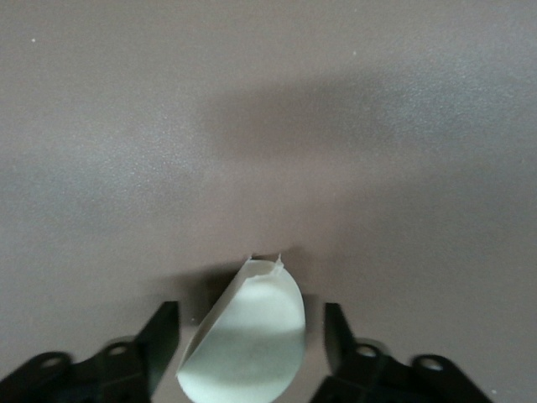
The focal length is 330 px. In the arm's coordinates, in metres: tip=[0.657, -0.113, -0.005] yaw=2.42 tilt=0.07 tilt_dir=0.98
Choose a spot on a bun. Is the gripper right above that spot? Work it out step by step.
Bun: pixel (247, 337)
Spot straight below the gripper: (250, 328)
Gap right in the image ≈ 0.001 m
Gap up in the image ≈ 0.012 m, ignoring height (the point only appears below the landing spot because of the viewpoint)
Image right, in the arm's axes = (cos(yaw), sin(yaw)) = (cos(2.42), sin(2.42)) = (-0.751, 0.661)
Image up, in the arm's axes = (-sin(yaw), cos(yaw)) = (-0.661, -0.751)
Move = gap right * image right + gap up * image up = 0.001 * (-0.751, 0.661) + 0.012 * (-0.661, -0.751) = (-0.009, -0.008) m
New position = tip + move = (0.657, -0.113) + (-0.009, -0.008) = (0.648, -0.121) m
Distance to move = sqrt((-0.009)^2 + (-0.008)^2) = 0.012 m
Lined up (within 0.02 m)? 0.012 < 0.02, so yes
